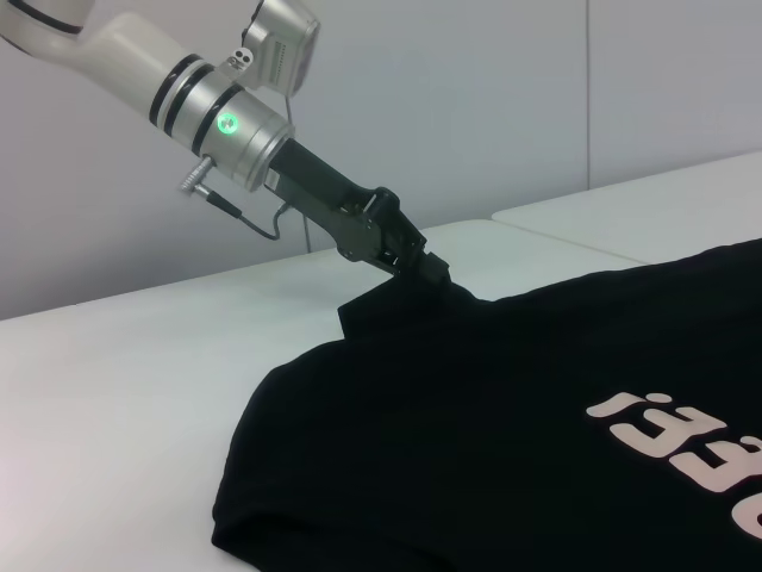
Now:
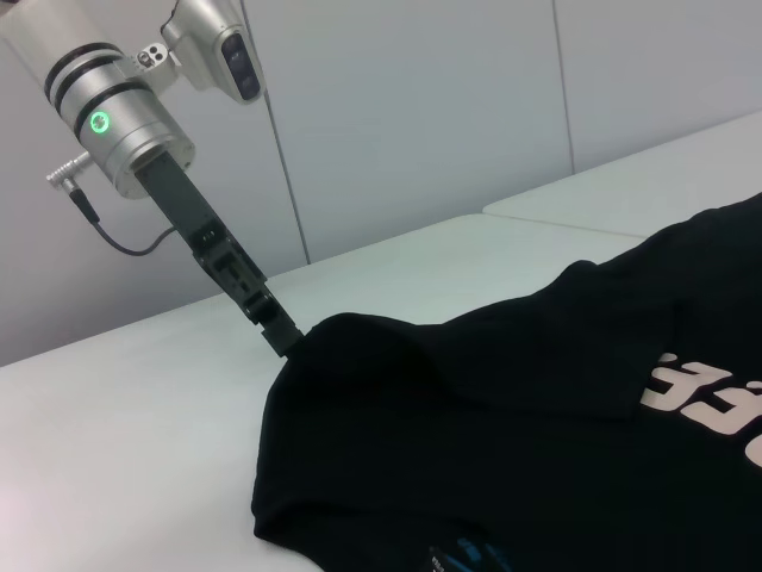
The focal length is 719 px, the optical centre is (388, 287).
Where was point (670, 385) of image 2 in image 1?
[662, 430]
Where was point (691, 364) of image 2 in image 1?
[685, 408]
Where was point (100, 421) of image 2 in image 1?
[75, 395]
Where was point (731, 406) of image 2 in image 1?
[722, 462]
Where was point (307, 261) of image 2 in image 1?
[308, 250]
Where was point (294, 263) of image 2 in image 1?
[295, 250]
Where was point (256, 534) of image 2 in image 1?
[213, 542]
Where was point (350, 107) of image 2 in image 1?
[368, 97]
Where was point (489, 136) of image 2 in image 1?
[507, 141]
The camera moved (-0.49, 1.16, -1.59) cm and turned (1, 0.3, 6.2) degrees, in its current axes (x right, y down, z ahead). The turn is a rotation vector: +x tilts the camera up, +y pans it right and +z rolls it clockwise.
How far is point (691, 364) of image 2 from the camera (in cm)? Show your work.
Same point in image 1: (685, 408)
Lens distortion: small
With the camera's turn undone = (685, 408) rotated by (-1, -0.3, -6.2) degrees = (693, 388)
Disparity in y = 388 - 364 = 24 px
Pixels from centre = 388 - 287 = 101 px
Depth = (focal length * move down - pixels from centre * move ahead) / disparity = (719 * 1.16 - 101 * (-1.59)) / 24 = (834.04 - (-160.59)) / 24 = 994.63 / 24 = 41.4 cm
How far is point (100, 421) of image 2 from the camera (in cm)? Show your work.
Same point in image 1: (75, 395)
Lens distortion: small
With the camera's turn undone = (75, 395) rotated by (-1, -0.3, -6.2) degrees = (84, 442)
Disparity in y = 442 - 421 = 21 px
Pixels from centre = 442 - 287 = 155 px
Depth = (focal length * move down - pixels from centre * move ahead) / disparity = (719 * 1.16 - 155 * (-1.59)) / 21 = (834.04 - (-246.45)) / 21 = 1080.49 / 21 = 51.5 cm
